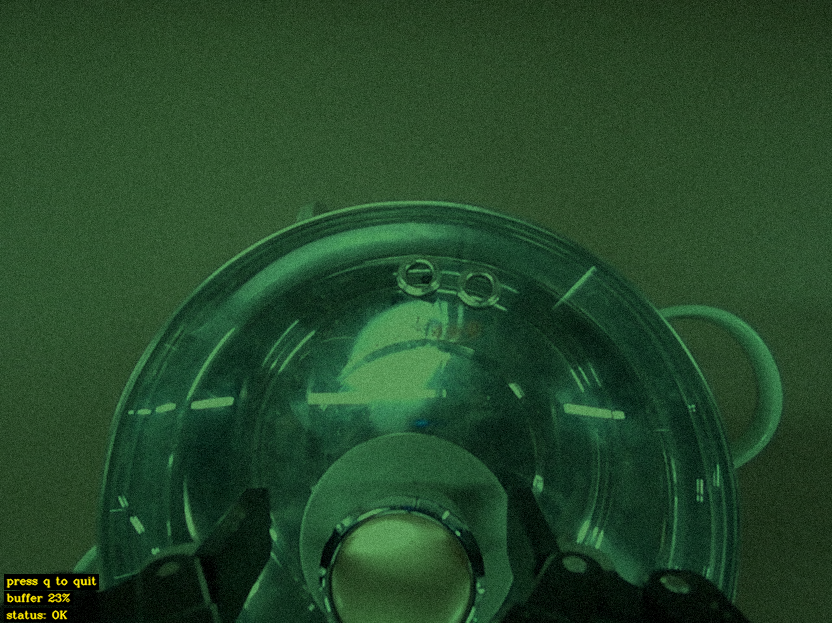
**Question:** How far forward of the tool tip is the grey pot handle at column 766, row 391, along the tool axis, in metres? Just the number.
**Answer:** 0.046

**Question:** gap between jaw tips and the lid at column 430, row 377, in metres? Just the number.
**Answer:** 0.067

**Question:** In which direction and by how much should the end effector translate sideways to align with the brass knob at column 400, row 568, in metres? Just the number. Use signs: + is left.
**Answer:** -0.005

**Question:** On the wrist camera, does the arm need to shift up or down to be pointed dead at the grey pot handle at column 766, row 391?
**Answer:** up

